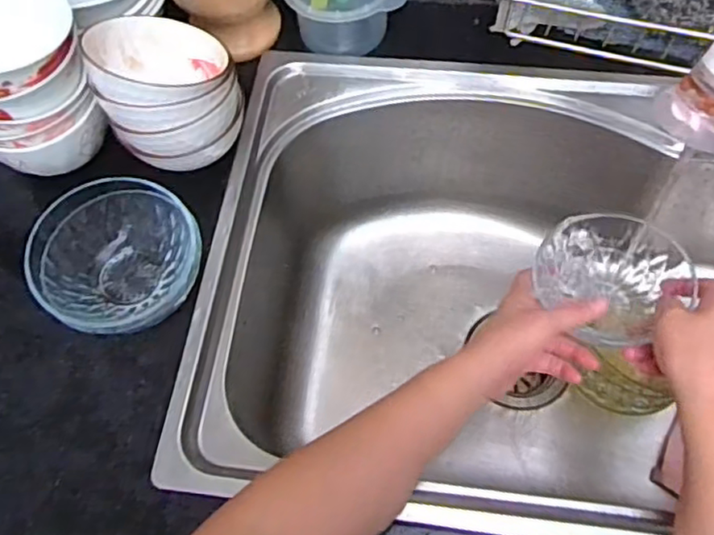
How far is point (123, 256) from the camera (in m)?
0.469
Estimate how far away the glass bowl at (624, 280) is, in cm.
53.9
